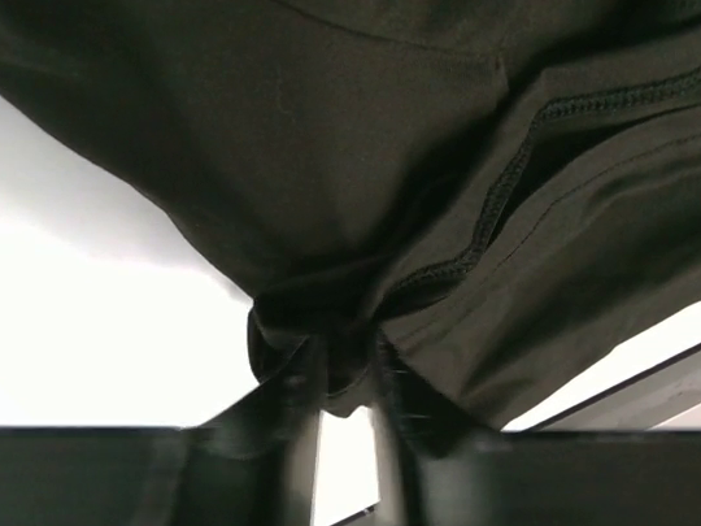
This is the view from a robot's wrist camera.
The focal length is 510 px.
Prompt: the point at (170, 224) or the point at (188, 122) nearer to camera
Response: the point at (188, 122)

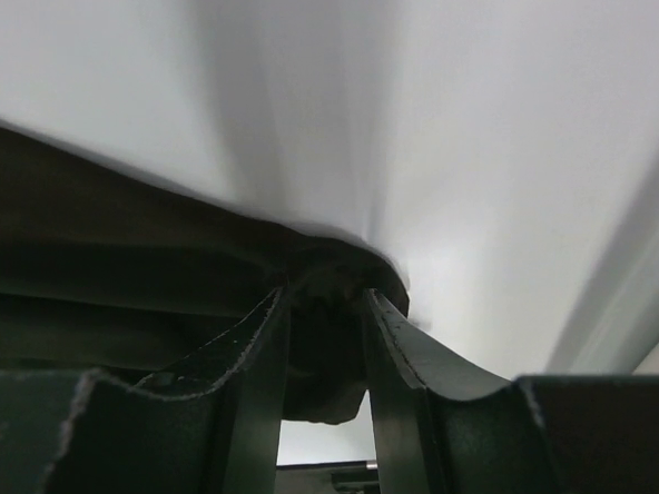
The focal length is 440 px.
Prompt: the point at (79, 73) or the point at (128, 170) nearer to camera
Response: the point at (79, 73)

